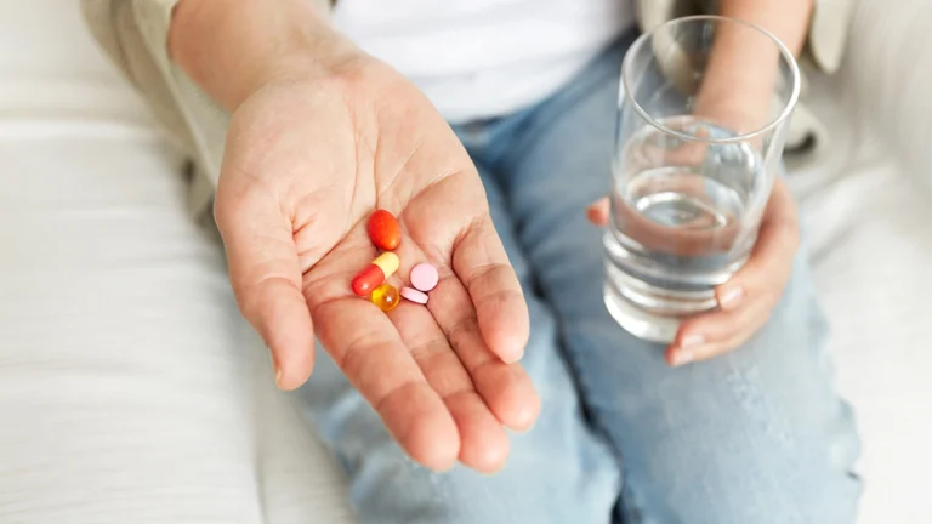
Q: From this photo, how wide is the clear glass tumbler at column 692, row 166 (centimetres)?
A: Close to 6.3 centimetres.
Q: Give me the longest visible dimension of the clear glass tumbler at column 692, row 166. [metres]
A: I'd say 0.130 metres.
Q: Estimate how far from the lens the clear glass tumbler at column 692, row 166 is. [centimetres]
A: Depth: 54.3 centimetres.
